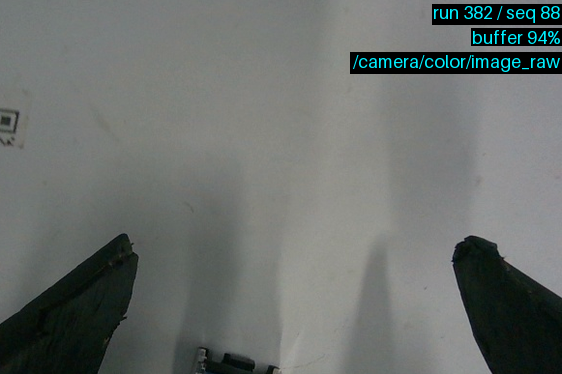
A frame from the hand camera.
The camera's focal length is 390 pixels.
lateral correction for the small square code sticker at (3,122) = left
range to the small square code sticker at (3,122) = 125 mm
